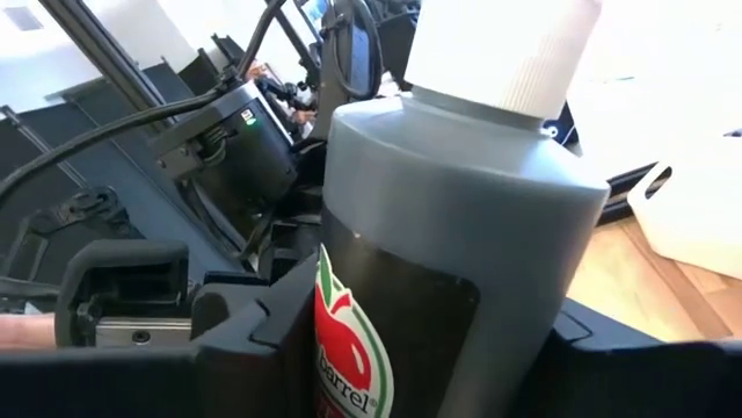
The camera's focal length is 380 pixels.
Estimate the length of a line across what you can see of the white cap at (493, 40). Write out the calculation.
Actual size ≈ 2.7 cm
Opposite edges: (418, 22), (578, 62)
Apparent size = sqrt((578 - 418)^2 + (62 - 22)^2) = 165 px
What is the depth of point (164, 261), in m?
0.142
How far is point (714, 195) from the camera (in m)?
0.457
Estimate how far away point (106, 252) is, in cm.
13.3
